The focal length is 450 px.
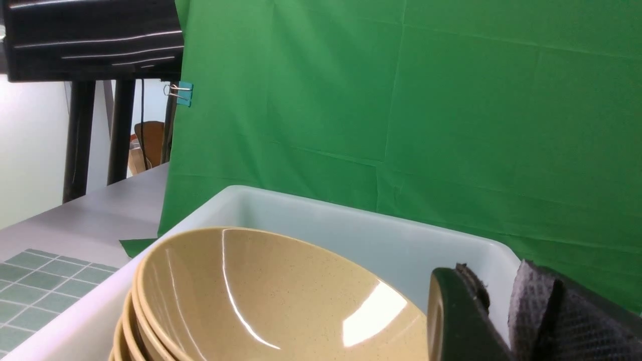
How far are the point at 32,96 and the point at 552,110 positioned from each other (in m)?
1.832

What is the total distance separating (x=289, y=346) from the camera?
0.373m

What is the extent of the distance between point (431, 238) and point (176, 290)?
414 mm

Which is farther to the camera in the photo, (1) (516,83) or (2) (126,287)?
(1) (516,83)

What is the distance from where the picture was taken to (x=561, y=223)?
65.6 cm

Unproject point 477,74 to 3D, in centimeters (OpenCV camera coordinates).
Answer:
(21.5, -15.4, 63.0)

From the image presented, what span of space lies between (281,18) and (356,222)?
0.307 metres

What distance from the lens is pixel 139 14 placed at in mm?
849

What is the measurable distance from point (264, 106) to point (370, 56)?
0.169m

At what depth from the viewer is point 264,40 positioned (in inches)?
25.48

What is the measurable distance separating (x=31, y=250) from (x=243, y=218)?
0.321 m

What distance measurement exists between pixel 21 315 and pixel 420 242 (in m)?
0.506

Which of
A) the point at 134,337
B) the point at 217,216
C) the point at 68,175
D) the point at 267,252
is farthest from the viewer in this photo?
the point at 68,175

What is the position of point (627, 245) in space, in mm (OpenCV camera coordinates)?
(438, 86, 653)

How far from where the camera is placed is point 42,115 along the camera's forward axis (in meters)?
1.810

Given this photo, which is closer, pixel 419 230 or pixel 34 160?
pixel 419 230

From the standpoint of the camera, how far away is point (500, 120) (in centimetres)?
63.8

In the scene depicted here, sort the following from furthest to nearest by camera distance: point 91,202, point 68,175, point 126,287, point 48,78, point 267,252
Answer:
point 68,175 → point 91,202 → point 48,78 → point 267,252 → point 126,287

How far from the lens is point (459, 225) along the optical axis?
671 mm

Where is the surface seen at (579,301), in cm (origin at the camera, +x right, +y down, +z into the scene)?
(5.4, 2.4, 9.6)

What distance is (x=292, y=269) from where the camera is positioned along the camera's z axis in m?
0.417

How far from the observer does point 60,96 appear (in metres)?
1.881
